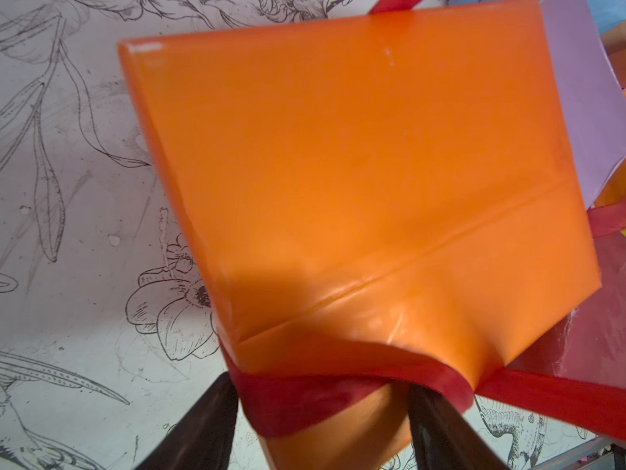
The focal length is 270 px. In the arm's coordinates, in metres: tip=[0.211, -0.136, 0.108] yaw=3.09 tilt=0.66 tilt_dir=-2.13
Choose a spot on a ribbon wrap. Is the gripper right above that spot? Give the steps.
Ribbon wrap: pixel (307, 400)
Where the gripper would land: (324, 389)
Offset right in the image ~ -0.010 m
Offset up in the image ~ 0.003 m
Image right, in the arm's axes = (cos(yaw), sin(yaw)) = (cos(3.09), sin(3.09)) = (-0.999, 0.052)
Image up, in the arm's axes = (-sin(yaw), cos(yaw)) = (-0.052, -0.999)
Move = offset right * image right + offset up * image up = -0.010 * (-0.999, 0.052) + 0.003 * (-0.052, -0.999) = (0.010, -0.004) m
New position = tip + move = (0.211, -0.136) + (0.010, -0.004) = (0.221, -0.140) m
Distance to move = sqrt(0.010**2 + (-0.004)**2) = 0.011 m
Lined up (within 0.02 m)? 0.011 < 0.02, so yes
